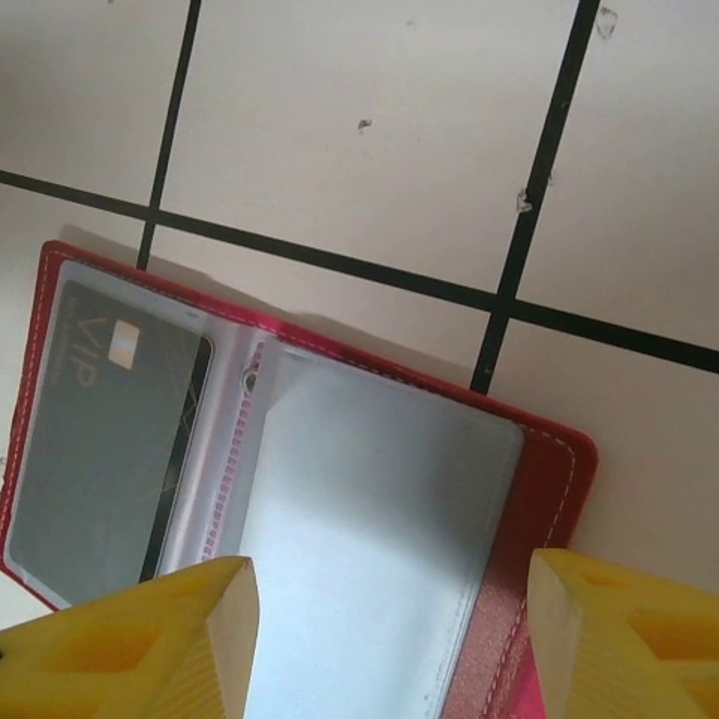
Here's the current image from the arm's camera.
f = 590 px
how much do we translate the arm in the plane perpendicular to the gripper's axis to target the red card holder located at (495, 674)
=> 2.2 cm right; 3.6 cm down
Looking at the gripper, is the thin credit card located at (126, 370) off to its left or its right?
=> Left
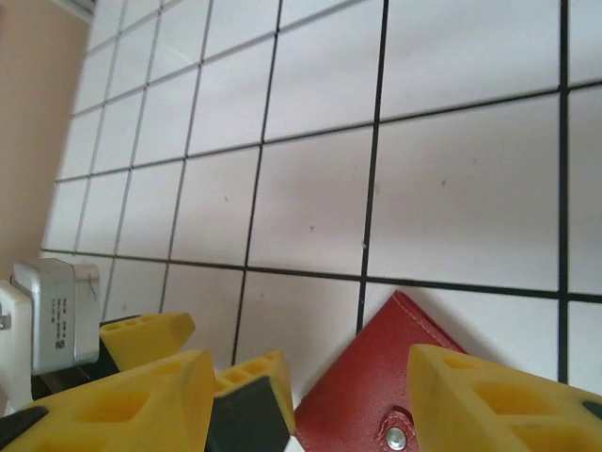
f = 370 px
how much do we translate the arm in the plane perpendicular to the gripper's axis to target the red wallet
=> 3.0 cm right; 10.5 cm down
